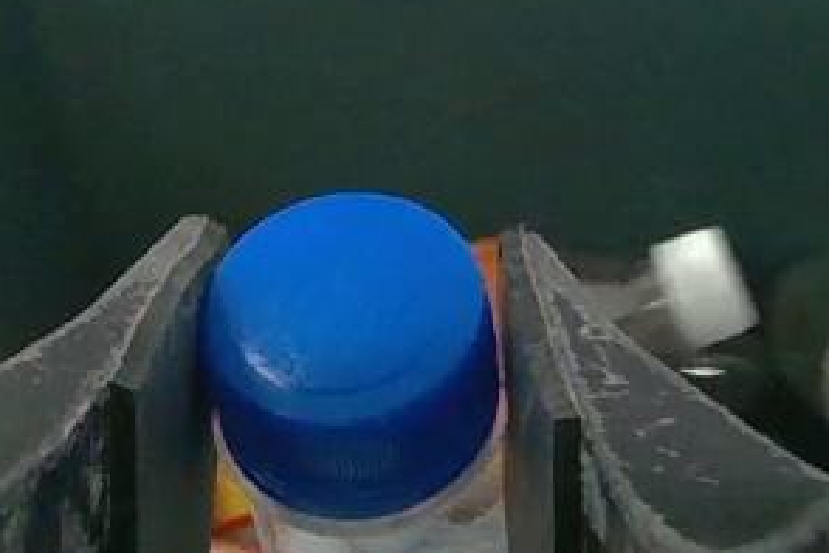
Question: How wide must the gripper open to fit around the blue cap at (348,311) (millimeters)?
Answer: 27 mm

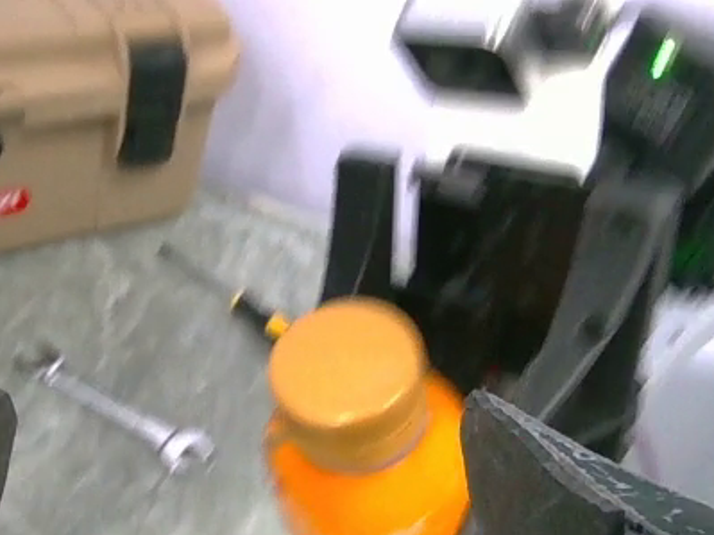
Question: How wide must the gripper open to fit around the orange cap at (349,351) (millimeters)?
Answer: 37 mm

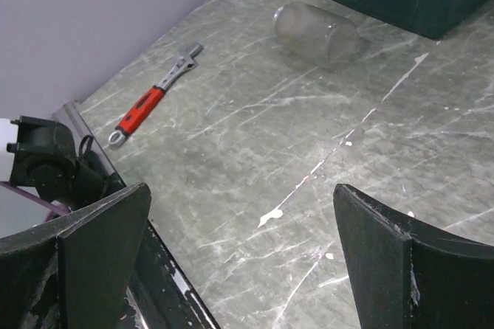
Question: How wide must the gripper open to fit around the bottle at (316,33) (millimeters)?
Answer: 70 mm

